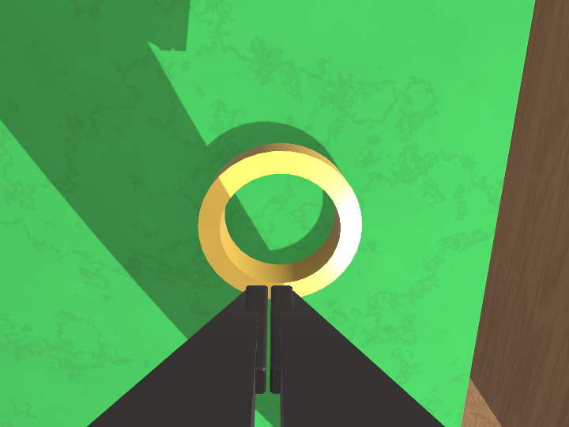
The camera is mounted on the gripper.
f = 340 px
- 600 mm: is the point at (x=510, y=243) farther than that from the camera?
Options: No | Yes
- Yes
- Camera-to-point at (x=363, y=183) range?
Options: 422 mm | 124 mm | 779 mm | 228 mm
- 228 mm
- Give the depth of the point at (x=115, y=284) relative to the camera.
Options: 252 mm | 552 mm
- 252 mm
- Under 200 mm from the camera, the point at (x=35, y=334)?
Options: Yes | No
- No
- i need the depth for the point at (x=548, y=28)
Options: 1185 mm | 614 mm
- 614 mm
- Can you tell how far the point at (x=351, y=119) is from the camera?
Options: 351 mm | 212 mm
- 212 mm
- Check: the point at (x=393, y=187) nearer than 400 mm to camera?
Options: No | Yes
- Yes
